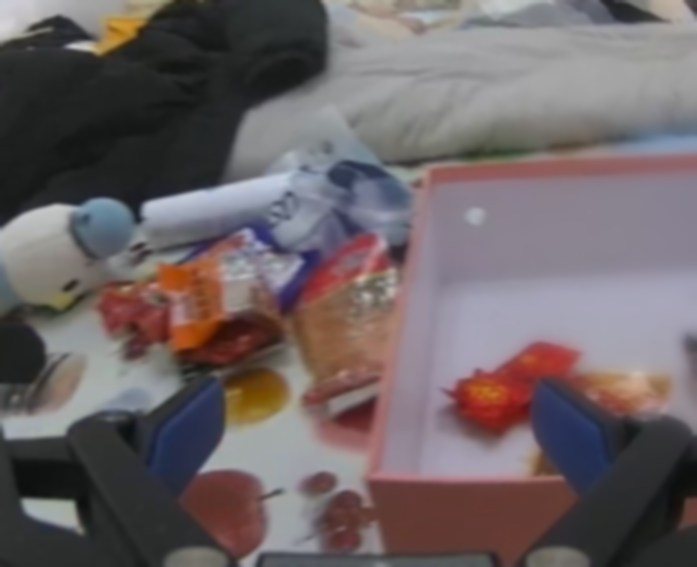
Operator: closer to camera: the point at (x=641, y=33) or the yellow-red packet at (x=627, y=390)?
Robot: yellow-red packet at (x=627, y=390)
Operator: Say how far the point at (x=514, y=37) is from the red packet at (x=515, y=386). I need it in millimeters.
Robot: 837
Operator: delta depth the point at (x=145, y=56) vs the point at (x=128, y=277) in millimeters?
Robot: 233
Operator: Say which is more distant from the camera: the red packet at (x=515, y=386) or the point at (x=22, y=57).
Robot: point at (x=22, y=57)
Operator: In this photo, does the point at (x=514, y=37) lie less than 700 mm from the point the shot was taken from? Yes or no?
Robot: No
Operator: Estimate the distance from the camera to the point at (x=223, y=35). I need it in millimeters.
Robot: 946
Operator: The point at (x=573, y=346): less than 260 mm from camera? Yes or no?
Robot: No
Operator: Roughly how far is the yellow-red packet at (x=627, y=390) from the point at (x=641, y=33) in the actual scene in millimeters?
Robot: 915
